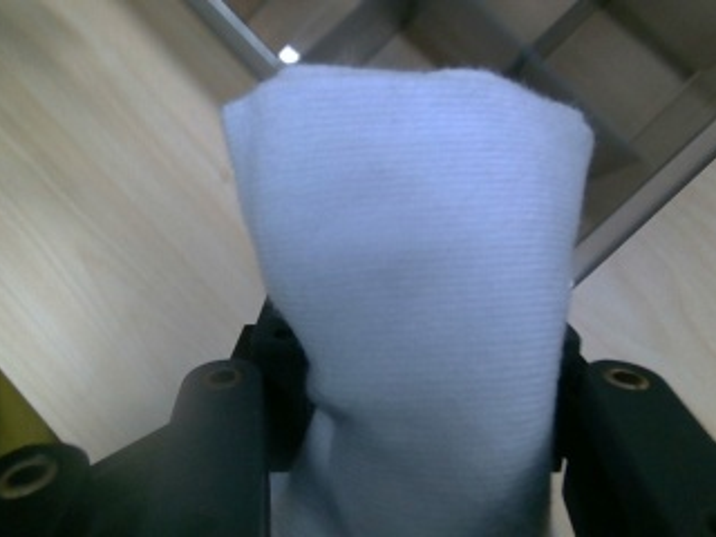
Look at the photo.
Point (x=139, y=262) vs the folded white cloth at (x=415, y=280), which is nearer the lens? The folded white cloth at (x=415, y=280).
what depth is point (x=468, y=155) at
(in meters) 0.063 m.
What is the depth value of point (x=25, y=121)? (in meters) 0.245 m.
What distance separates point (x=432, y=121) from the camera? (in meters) 0.063 m.
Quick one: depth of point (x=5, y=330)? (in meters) 0.240 m.
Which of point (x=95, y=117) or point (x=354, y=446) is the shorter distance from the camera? Point (x=354, y=446).
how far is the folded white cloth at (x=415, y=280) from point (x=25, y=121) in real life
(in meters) 0.264 m.
